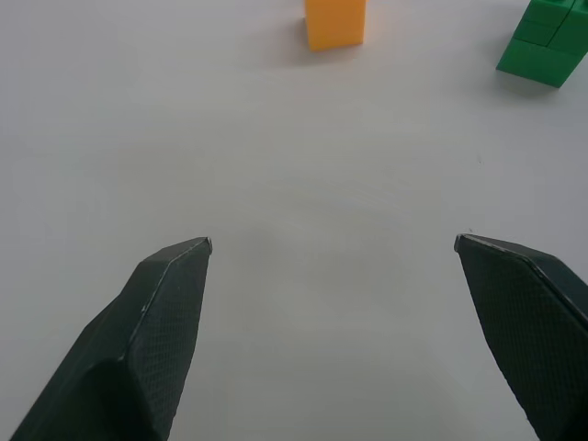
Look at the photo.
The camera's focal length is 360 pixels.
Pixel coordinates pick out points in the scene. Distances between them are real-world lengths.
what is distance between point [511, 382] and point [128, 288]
Approximately 8.1 cm.

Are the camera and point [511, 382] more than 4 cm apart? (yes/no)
Yes.

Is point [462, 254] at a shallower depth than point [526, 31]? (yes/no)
Yes.

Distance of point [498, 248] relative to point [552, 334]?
Approximately 2.3 cm.

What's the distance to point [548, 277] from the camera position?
Approximately 6.7 cm.

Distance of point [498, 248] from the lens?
Approximately 8.2 cm.

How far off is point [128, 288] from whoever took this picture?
Approximately 6.7 cm.

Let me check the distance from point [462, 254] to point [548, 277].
Approximately 3.2 cm.

